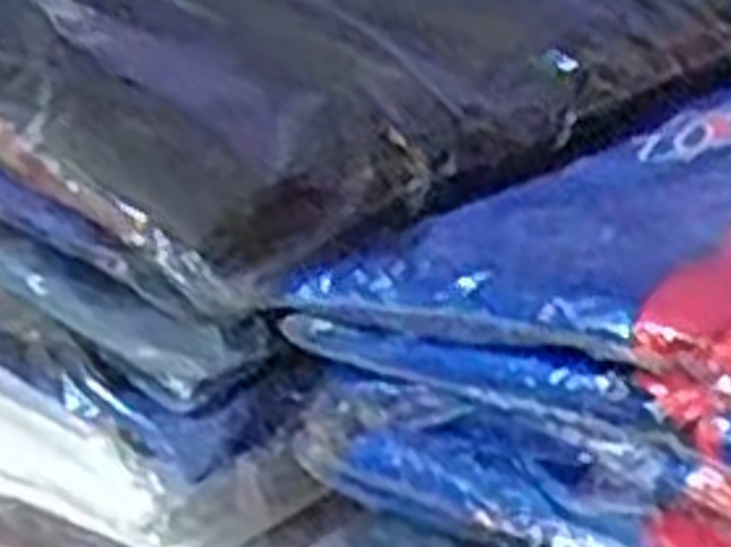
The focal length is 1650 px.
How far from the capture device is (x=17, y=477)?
0.566m

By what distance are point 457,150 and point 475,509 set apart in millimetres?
133

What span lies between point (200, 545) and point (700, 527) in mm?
185

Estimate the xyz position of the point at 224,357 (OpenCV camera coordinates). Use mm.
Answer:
(-39, 23, 460)

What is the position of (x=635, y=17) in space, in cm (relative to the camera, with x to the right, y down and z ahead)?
(9.5, -9.0, 57.1)

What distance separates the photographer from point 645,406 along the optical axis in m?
0.362

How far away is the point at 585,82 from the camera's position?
1.734ft

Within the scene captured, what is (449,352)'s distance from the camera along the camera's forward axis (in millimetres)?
407

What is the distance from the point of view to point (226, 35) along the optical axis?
1.889 ft

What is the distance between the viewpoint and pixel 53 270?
1.638 feet

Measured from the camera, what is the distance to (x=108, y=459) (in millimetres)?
509

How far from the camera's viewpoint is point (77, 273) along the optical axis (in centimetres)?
48.6

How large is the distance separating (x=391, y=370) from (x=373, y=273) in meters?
0.026

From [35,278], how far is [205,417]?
0.077 m

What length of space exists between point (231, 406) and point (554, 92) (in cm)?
15.0

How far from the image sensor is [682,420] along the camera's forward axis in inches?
14.04

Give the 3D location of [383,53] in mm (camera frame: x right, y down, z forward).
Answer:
(6, -72, 537)
